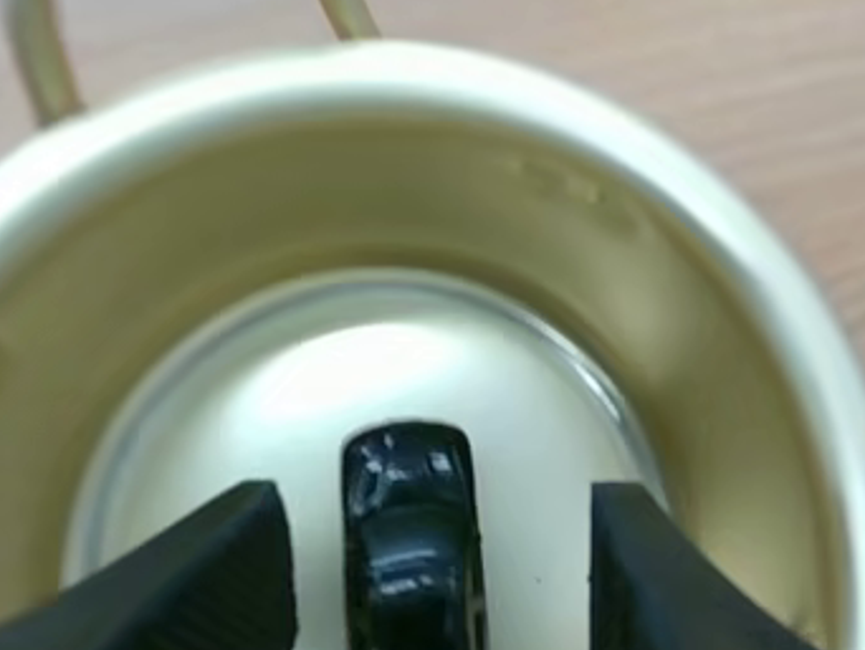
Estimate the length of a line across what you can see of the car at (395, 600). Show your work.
Real span ~ 2.4 cm
Opposite edges: (348, 603), (484, 596)
Apparent span = sqrt((484 - 348)**2 + (603 - 596)**2) = 136 px
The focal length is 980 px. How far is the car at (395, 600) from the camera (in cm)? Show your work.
Depth = focal length * real span / apparent span = 980 * 2.4 / 136 = 17.3 cm
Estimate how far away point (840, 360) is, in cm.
16.1
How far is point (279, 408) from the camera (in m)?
0.21
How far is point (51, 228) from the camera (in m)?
0.15
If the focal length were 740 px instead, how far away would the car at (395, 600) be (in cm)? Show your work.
Depth = focal length * real span / apparent span = 740 * 2.4 / 136 = 13.1 cm
